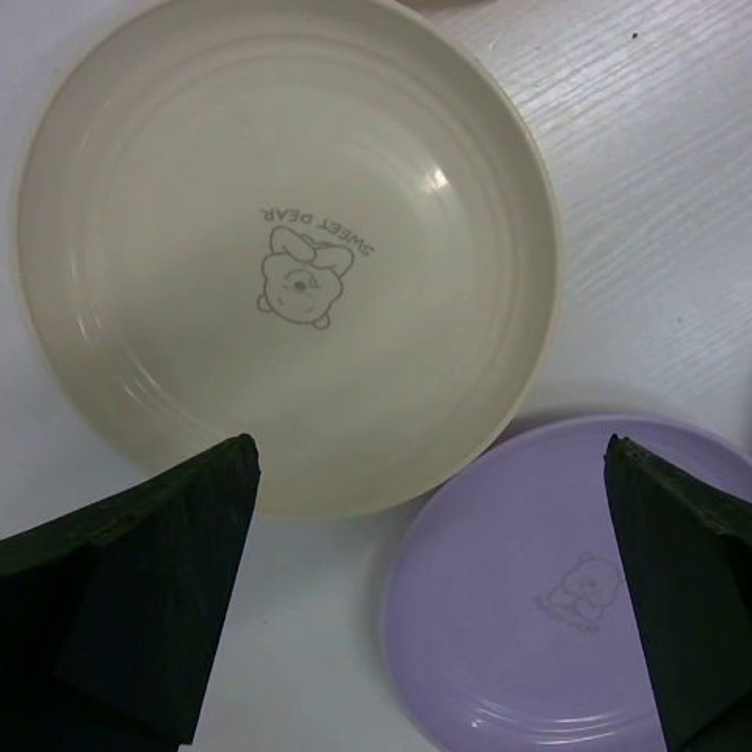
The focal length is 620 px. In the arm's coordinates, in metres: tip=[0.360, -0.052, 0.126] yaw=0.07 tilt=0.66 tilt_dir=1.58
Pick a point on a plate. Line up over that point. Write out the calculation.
Plate: at (289, 226)
Spot straight below the gripper: (426, 362)
Offset right in the picture ≈ -0.052 m
Offset up in the picture ≈ 0.057 m
Picture right, in the arm's axes = (cos(yaw), sin(yaw)) = (cos(0.07), sin(0.07)) = (0.998, 0.070)
Picture up, in the arm's axes = (-sin(yaw), cos(yaw)) = (-0.070, 0.998)
Move = offset right * picture right + offset up * picture up = -0.052 * (0.998, 0.070) + 0.057 * (-0.070, 0.998) = (-0.056, 0.053) m
Target = tip + move = (0.360, -0.052) + (-0.056, 0.053) = (0.304, 0.001) m
Length of the move = sqrt((-0.056)^2 + 0.053^2) = 0.077 m
Lined up to begin with (within 0.02 m)? 0.077 >= 0.02, so no
